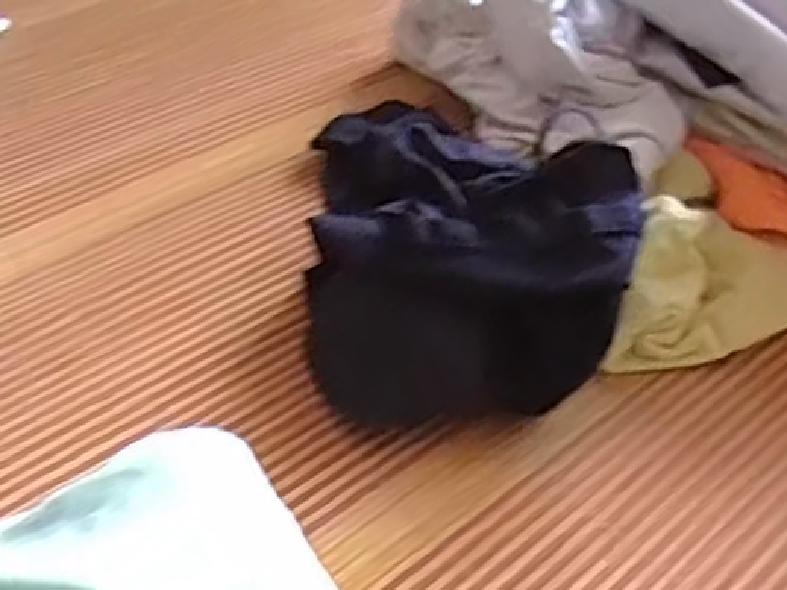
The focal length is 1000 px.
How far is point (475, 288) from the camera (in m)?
0.53
